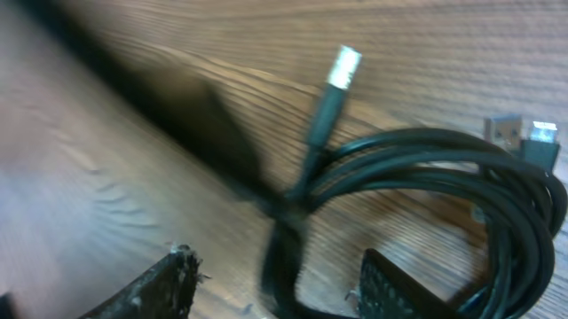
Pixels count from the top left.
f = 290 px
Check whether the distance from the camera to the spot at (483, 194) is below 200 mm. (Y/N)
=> Y
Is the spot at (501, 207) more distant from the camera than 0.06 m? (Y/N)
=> Y
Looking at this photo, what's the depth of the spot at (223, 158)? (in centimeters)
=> about 24.8 cm
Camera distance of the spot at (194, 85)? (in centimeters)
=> about 29.2 cm
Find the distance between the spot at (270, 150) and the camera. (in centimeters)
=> about 22.6 cm
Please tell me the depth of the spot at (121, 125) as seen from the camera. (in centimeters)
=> about 34.1 cm
